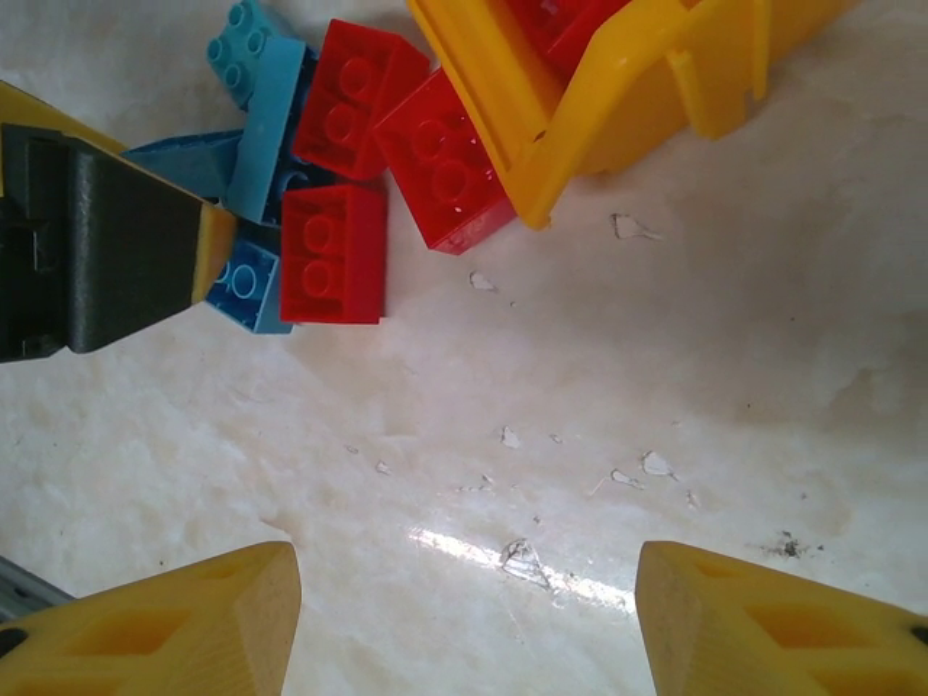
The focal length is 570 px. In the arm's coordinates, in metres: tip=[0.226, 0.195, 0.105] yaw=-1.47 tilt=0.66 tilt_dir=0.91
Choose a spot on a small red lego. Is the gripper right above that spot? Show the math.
Small red lego: at (429, 144)
Where the gripper would land: (617, 463)
Gap right in the picture ≈ -0.053 m
Gap up in the picture ≈ 0.101 m
Picture right, in the arm's axes = (cos(yaw), sin(yaw)) = (cos(-1.47), sin(-1.47)) = (0.101, -0.995)
Picture up, in the arm's axes = (-sin(yaw), cos(yaw)) = (0.995, 0.101)
Move = gap right * picture right + gap up * picture up = -0.053 * (0.101, -0.995) + 0.101 * (0.995, 0.101) = (0.095, 0.063) m
New position = tip + move = (0.226, 0.195) + (0.095, 0.063) = (0.321, 0.258) m
Length of the move = sqrt(0.095^2 + 0.063^2) = 0.114 m
Lined up (within 0.02 m)? 0.114 >= 0.02, so no
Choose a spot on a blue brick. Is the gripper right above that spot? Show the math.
Blue brick: at (247, 290)
Where the gripper would land: (617, 463)
Gap right in the picture ≈ -0.135 m
Gap up in the picture ≈ 0.059 m
Picture right, in the arm's axes = (cos(yaw), sin(yaw)) = (cos(-1.47), sin(-1.47)) = (0.101, -0.995)
Picture up, in the arm's axes = (-sin(yaw), cos(yaw)) = (0.995, 0.101)
Move = gap right * picture right + gap up * picture up = -0.135 * (0.101, -0.995) + 0.059 * (0.995, 0.101) = (0.045, 0.140) m
New position = tip + move = (0.226, 0.195) + (0.045, 0.140) = (0.271, 0.335) m
Length of the move = sqrt(0.045^2 + 0.140^2) = 0.147 m
Lined up (within 0.02 m)? 0.147 >= 0.02, so no
